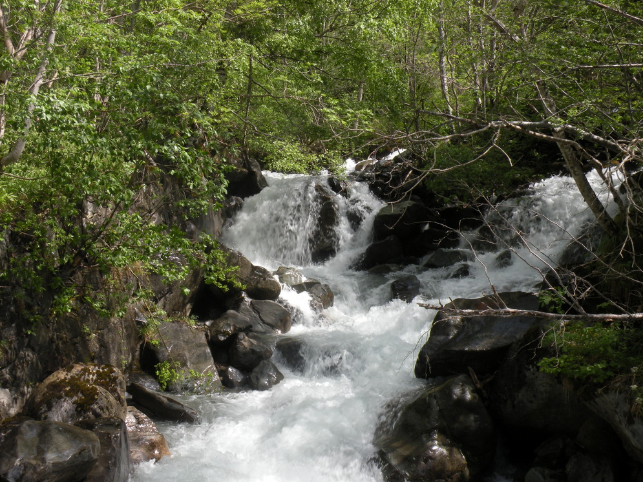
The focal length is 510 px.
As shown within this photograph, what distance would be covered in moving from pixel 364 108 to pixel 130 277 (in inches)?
193

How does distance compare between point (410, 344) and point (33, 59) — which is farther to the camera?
point (410, 344)

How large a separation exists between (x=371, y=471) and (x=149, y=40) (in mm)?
6585

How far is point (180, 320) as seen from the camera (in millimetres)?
9470

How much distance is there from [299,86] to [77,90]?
15.3 feet

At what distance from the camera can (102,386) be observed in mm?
6349

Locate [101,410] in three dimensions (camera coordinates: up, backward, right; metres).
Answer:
(-1.99, -6.01, -2.59)

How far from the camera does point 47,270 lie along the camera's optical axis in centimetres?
622

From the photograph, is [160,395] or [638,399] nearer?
[638,399]

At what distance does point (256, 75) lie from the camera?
8993mm

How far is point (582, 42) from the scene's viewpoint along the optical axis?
17.8 ft

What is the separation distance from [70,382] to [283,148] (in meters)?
5.63

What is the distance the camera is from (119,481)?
516 centimetres

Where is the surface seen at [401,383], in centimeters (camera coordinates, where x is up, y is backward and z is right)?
(-211, -759, 119)

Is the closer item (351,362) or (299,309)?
(351,362)

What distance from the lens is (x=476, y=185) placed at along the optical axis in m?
12.0

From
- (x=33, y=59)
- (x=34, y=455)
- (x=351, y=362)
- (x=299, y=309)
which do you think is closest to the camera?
(x=34, y=455)

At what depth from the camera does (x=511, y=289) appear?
1004 cm

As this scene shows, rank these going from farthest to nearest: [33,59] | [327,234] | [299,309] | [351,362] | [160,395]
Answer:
[327,234]
[299,309]
[351,362]
[160,395]
[33,59]

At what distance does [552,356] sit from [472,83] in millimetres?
3765

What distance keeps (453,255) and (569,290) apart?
19.4ft

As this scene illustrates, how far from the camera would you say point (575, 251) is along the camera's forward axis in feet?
31.3

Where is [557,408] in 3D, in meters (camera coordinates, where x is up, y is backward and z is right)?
(-1.98, -6.06, 2.79)
